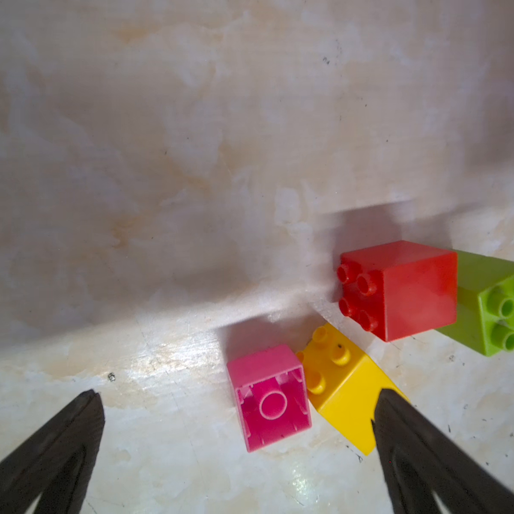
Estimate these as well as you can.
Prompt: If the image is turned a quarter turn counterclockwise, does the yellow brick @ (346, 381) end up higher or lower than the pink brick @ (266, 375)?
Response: higher

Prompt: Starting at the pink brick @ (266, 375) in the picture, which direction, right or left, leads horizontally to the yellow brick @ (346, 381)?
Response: right

